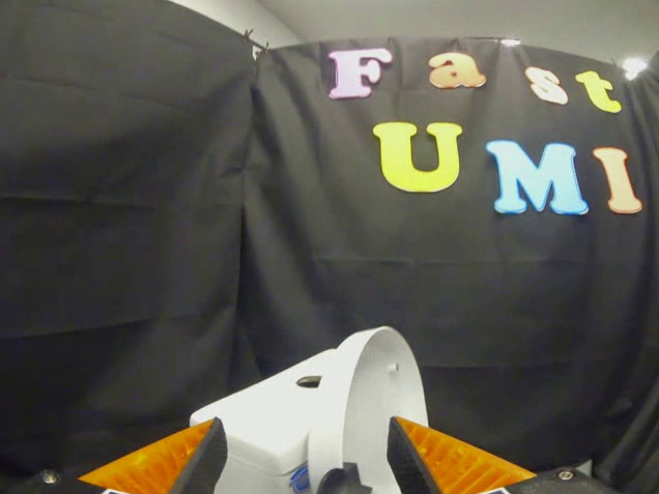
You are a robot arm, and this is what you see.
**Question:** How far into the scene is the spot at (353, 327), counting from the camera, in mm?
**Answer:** around 1078 mm

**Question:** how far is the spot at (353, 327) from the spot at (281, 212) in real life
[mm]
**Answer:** around 531 mm

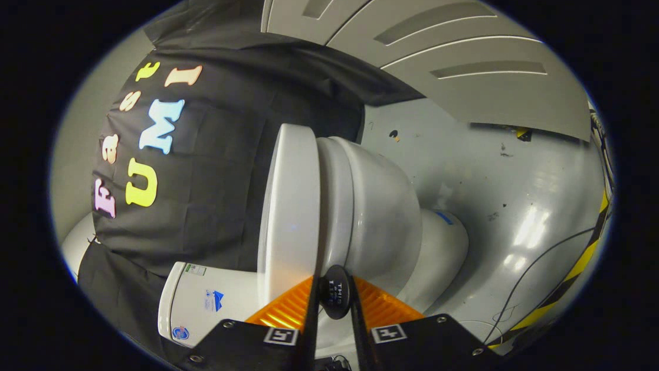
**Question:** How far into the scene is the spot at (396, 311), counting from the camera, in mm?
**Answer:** around 80 mm

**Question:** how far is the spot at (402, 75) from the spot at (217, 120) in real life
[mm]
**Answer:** around 938 mm

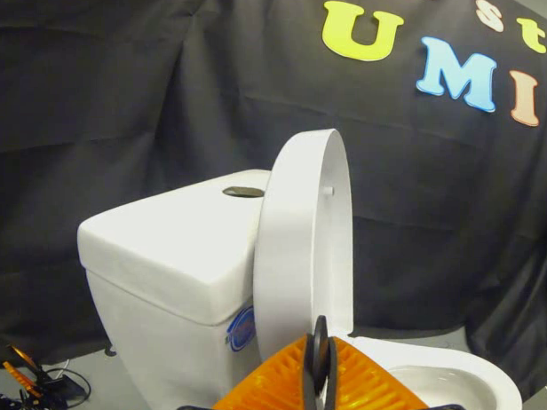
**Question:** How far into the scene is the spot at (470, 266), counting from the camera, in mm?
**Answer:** around 964 mm

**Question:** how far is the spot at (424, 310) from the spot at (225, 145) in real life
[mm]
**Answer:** around 1068 mm

